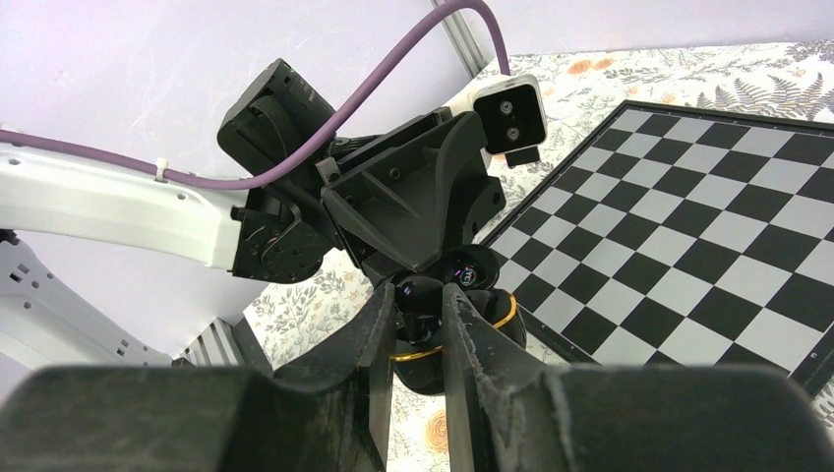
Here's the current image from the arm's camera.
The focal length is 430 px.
Would you need to slide right to line up with the board at (664, 246)? -> Yep
What's the remaining forward stroke to the board at (664, 246)? [millimeters] Number only. -> 160
